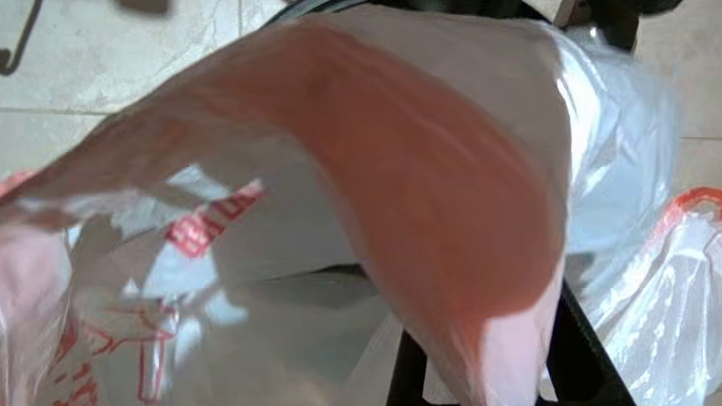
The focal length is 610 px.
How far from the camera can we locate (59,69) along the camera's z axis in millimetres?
584

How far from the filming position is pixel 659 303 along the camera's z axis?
378 millimetres

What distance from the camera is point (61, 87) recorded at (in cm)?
58.6

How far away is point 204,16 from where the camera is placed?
23.23 inches

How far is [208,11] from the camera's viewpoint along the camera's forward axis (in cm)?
59.0

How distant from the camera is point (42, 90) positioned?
1.920 ft

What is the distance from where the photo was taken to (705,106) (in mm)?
641
